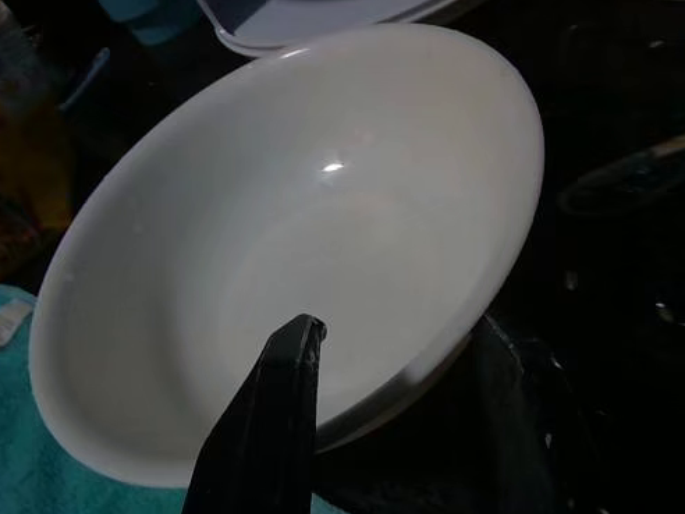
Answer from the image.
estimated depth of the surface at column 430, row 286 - 15.9 centimetres
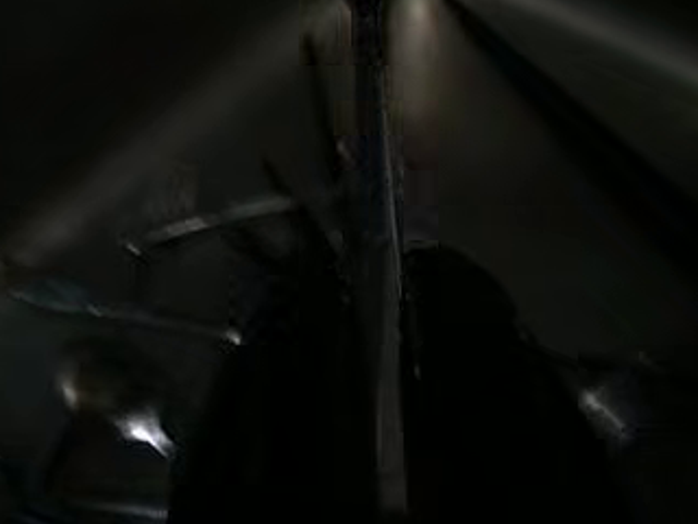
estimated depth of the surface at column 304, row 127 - 48.4 centimetres
